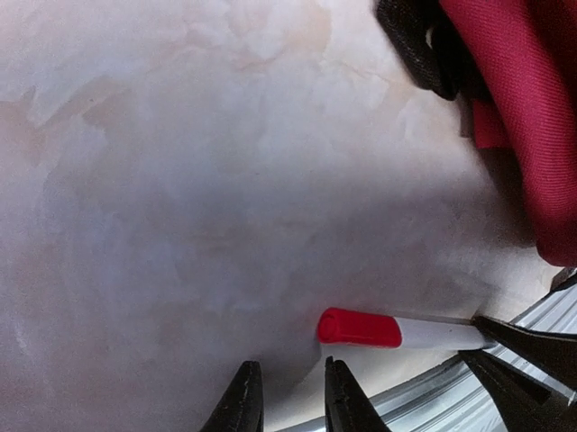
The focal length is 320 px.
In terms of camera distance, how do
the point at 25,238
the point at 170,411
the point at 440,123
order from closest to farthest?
1. the point at 25,238
2. the point at 170,411
3. the point at 440,123

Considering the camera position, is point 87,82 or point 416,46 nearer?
point 87,82

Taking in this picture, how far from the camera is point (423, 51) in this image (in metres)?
0.09

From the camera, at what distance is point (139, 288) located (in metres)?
0.08

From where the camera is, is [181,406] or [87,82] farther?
[181,406]

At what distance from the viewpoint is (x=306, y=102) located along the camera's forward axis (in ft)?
0.28

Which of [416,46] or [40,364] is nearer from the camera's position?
[40,364]

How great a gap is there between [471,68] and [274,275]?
0.10 meters

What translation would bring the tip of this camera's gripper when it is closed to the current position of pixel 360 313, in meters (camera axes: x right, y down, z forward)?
(0.023, -0.018, 0.009)

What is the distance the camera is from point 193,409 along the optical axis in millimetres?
89

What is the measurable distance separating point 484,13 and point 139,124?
98mm

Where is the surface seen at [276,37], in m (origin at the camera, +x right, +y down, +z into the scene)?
(-0.004, -0.050, 0.078)

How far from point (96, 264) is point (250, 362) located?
0.172ft

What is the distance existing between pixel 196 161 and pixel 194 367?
2.40 inches

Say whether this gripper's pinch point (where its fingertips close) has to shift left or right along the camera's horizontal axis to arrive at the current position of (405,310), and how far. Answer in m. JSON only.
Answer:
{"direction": "right", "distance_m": 0.045}

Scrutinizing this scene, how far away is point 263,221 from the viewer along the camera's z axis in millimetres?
87

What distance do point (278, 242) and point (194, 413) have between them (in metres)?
0.07

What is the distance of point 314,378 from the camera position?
0.11 metres

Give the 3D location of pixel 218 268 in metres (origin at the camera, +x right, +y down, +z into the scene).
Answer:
(-0.019, 0.014, 0.085)

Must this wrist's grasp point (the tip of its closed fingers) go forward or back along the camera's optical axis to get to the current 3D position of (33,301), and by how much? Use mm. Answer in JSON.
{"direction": "back", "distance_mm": 29}

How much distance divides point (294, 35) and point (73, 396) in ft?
0.42

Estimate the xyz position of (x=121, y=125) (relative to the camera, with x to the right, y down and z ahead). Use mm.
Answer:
(-41, -22, 68)

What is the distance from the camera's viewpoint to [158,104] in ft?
0.23

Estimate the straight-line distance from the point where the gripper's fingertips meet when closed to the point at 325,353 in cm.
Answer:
1.6

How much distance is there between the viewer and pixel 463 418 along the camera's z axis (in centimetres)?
17.2

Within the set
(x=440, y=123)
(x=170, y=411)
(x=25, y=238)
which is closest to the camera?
(x=25, y=238)

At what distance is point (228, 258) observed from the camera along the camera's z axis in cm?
8.5
